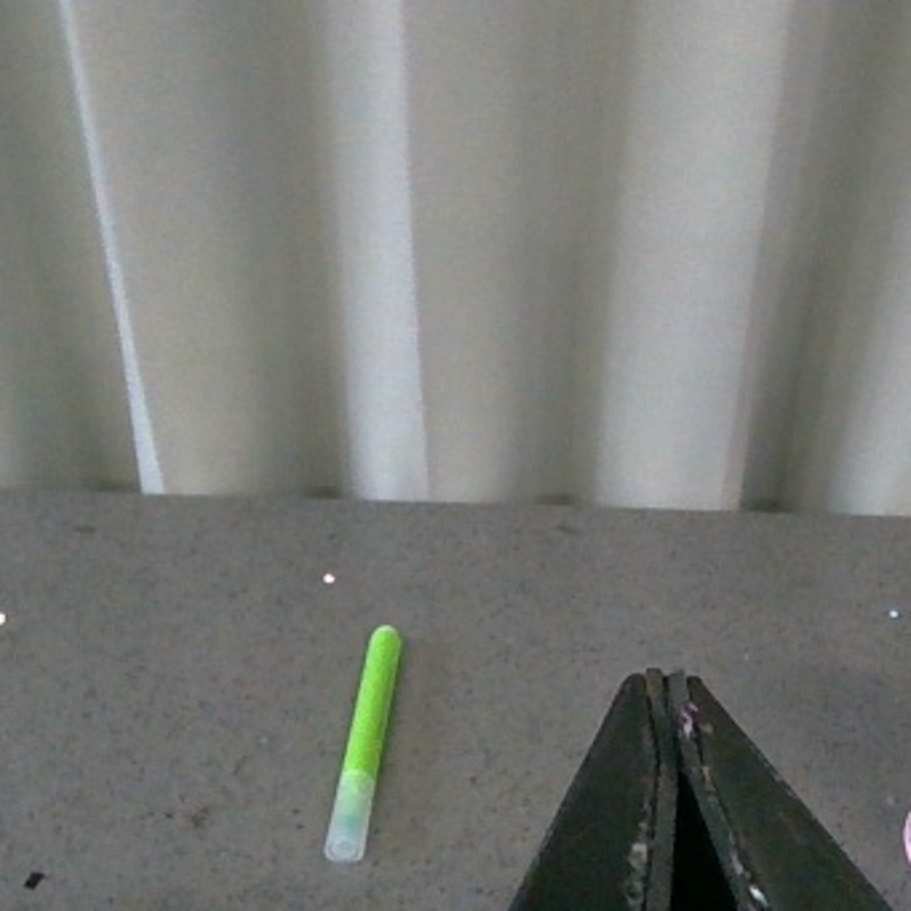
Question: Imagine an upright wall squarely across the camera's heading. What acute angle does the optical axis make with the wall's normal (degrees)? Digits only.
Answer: 28

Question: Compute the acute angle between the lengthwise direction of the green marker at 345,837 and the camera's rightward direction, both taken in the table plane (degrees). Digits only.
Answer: 86

